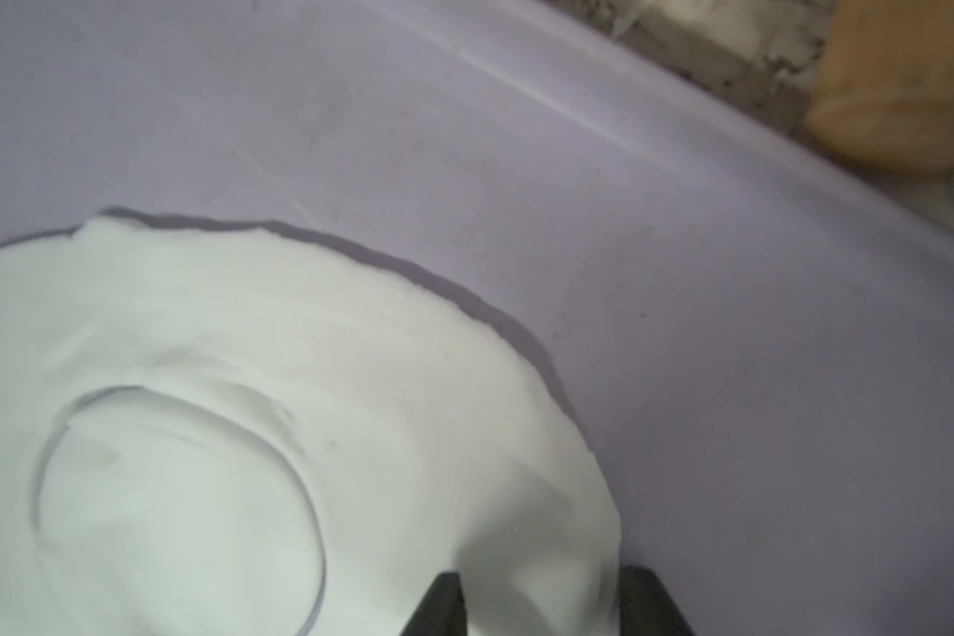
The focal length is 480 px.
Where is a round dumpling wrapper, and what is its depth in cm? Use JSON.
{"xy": [176, 536], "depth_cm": 10.2}
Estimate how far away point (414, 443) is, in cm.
9.4
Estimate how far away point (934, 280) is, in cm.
7.7
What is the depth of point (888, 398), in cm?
8.4
